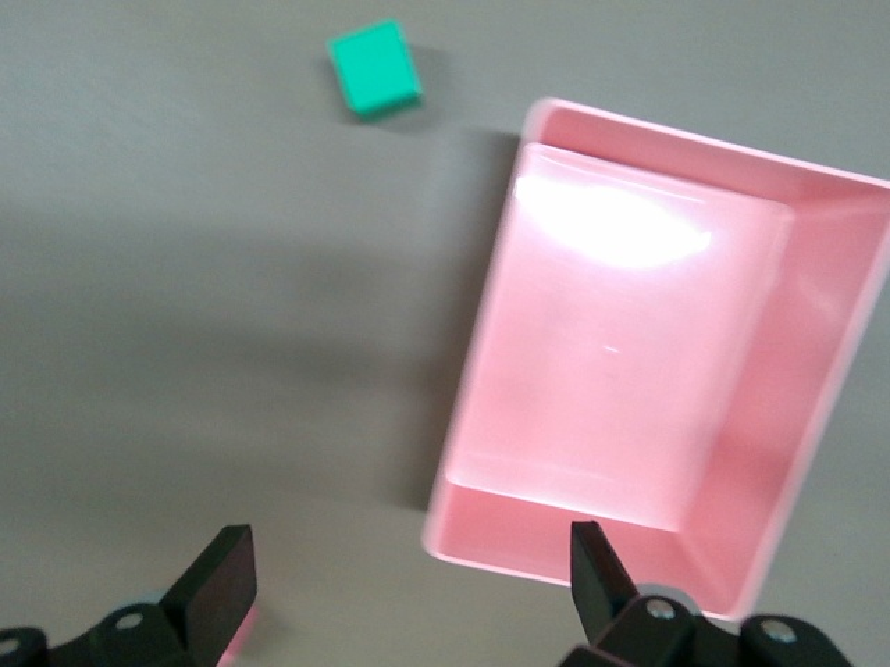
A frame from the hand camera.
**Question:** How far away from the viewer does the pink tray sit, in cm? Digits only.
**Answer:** 44.3

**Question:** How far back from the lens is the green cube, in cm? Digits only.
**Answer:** 36.6

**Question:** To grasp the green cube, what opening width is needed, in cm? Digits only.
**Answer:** 5.2

